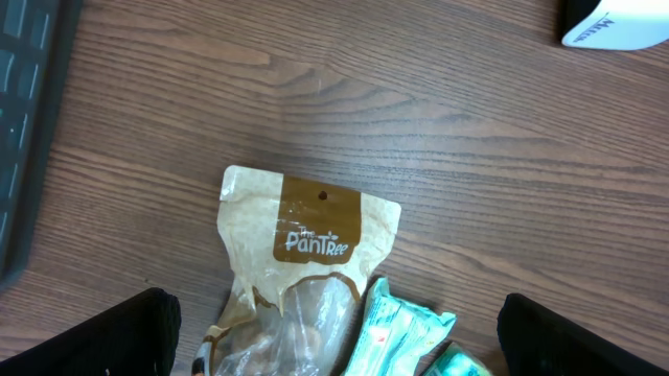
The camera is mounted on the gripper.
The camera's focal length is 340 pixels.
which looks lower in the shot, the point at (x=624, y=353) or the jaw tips the point at (x=624, y=353)
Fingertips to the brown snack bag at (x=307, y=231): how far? 0.158m
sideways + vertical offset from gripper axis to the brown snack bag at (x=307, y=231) left 0.020m; down 0.067m
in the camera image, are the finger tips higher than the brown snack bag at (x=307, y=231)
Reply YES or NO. NO
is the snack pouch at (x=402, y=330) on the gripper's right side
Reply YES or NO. YES
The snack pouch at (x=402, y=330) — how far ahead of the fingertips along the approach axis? 0.128m
